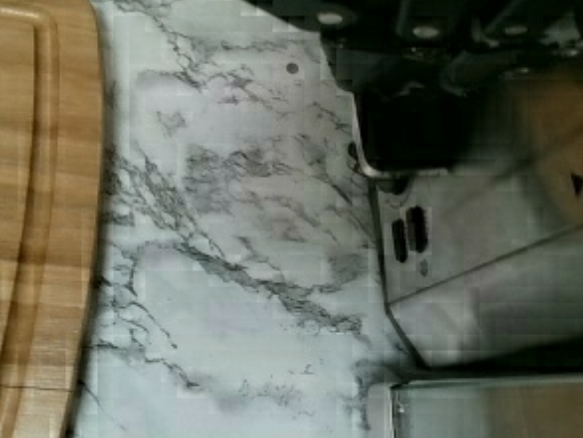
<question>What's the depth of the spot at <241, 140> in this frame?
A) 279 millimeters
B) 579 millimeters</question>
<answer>A</answer>
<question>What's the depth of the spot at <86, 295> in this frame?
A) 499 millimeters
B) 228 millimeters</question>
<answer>B</answer>
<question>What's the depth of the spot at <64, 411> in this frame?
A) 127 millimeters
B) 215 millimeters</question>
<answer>B</answer>
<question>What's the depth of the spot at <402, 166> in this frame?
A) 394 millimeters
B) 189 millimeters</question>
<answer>B</answer>
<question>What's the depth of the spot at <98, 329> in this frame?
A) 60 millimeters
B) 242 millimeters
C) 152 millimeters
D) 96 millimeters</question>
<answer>B</answer>
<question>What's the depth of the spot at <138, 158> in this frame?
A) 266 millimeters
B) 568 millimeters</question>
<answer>A</answer>
